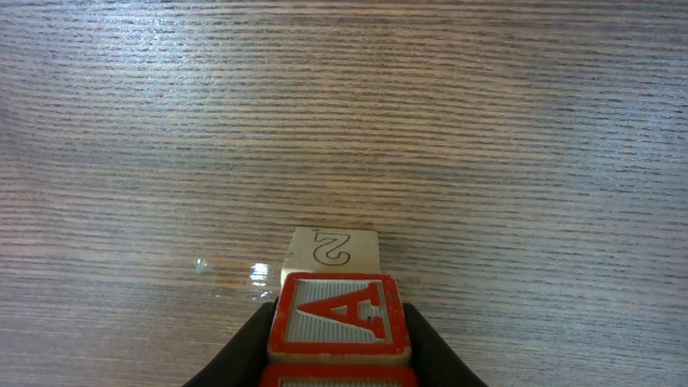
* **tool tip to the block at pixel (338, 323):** 0.7 inches
